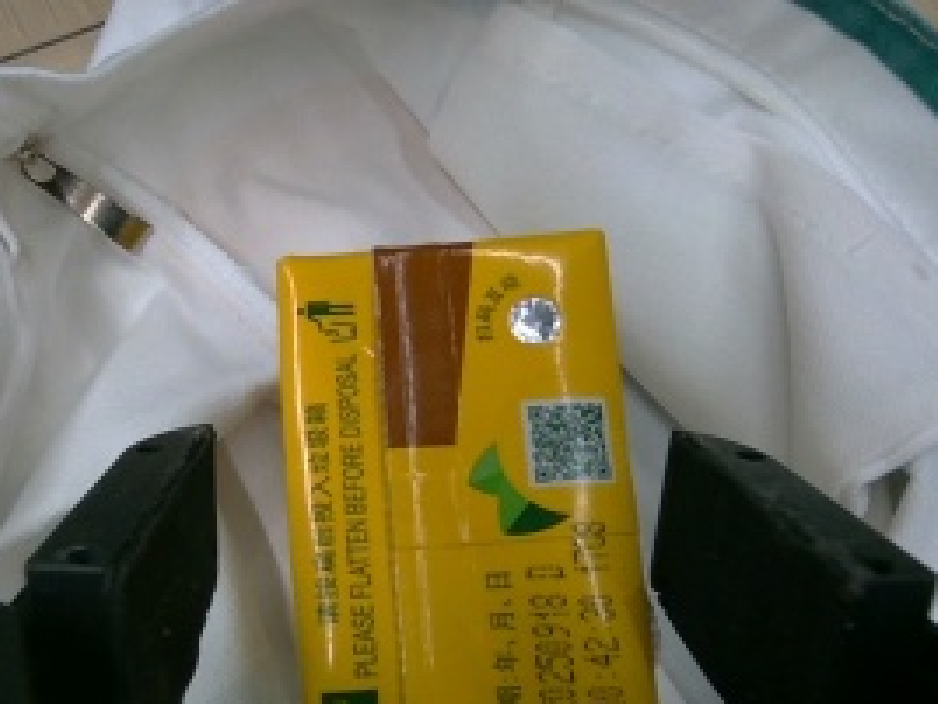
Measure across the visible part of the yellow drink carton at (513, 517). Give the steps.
Physical span ≈ 3.9 cm
Edges: (290, 536), (636, 508)
Apparent span = √((636 − 290)² + (536 − 508)²) = 347 px
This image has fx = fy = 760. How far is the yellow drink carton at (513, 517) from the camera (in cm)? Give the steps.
Depth = focal length × physical span / apparent span = 760 × 3.9 / 347 = 8.5 cm
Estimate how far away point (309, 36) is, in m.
0.196
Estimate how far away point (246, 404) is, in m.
0.159
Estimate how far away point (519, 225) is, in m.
0.189
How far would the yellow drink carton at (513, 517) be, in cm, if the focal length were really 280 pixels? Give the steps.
Depth = focal length × physical span / apparent span = 280 × 3.9 / 347 = 3.1 cm
